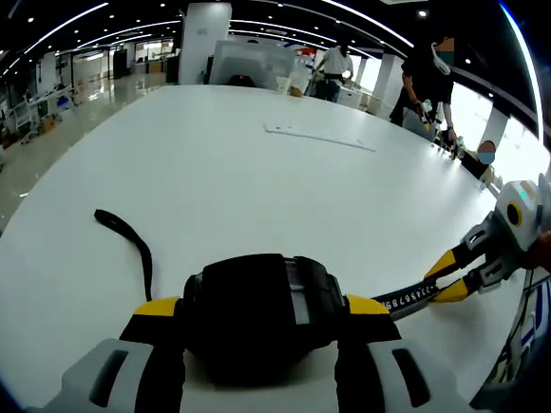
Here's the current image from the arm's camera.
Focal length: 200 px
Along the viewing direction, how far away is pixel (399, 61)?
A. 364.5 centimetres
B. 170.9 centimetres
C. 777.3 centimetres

A

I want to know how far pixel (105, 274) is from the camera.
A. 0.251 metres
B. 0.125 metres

B

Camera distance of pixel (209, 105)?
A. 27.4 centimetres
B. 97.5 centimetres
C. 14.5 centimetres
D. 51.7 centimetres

D

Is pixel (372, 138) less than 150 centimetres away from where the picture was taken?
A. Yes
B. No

A

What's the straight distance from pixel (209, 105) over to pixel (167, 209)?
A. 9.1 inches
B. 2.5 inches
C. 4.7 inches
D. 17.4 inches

D

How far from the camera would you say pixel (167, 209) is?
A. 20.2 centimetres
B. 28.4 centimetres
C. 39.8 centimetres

A

